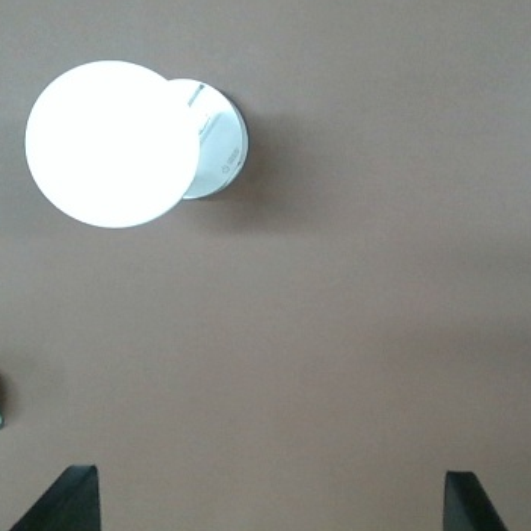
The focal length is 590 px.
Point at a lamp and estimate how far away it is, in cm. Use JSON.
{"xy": [124, 141], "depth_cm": 39.8}
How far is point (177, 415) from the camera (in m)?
0.675
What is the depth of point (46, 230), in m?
0.641
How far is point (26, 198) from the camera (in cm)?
63.5
